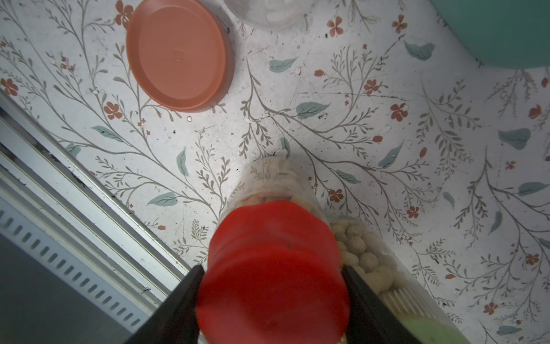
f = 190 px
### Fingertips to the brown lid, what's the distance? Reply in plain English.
6.6 inches from the fingertips.

